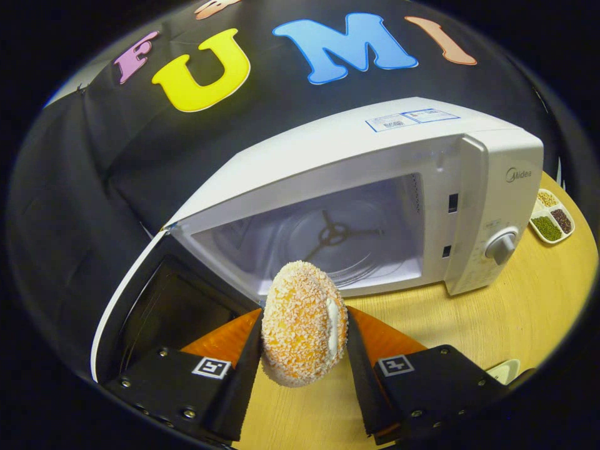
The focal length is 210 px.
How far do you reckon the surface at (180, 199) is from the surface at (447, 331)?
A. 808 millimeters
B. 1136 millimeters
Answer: A. 808 millimeters
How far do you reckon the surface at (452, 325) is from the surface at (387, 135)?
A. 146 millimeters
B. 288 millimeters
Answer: B. 288 millimeters
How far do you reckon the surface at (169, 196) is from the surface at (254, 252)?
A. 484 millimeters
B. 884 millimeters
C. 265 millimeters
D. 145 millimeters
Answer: A. 484 millimeters
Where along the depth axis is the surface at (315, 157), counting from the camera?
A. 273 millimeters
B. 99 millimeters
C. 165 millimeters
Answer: C. 165 millimeters
